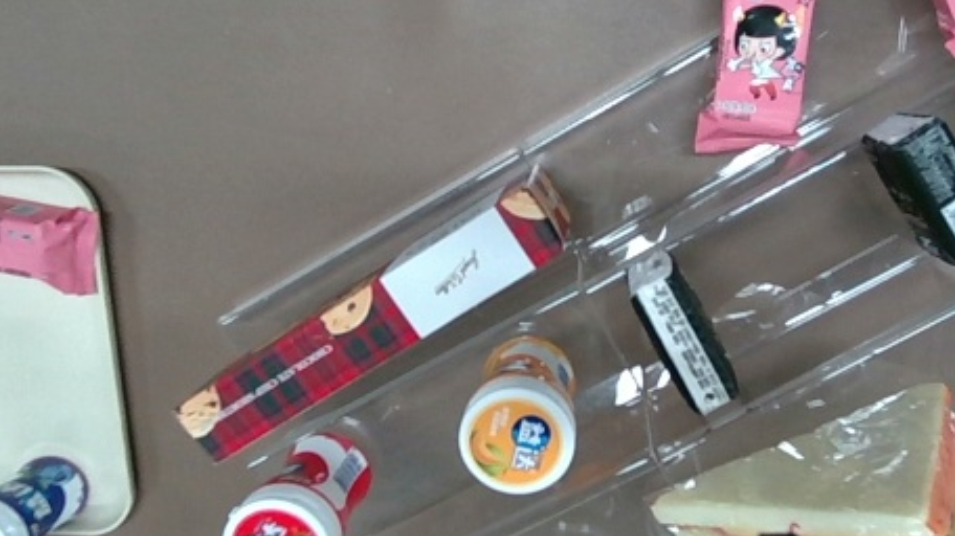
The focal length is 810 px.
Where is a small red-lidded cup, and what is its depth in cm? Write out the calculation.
Location: (302, 509)
Edge pixels: (269, 482), (344, 535)
Size in the image = sqrt((344 - 269)^2 + (535 - 482)^2) = 92 px
Real size ≈ 4.6 cm
Distance from the camera = focal length * real size / size in the image = 810 * 4.6 / 92 = 40.5 cm
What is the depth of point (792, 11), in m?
0.43
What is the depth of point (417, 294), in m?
0.43
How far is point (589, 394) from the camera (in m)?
0.54
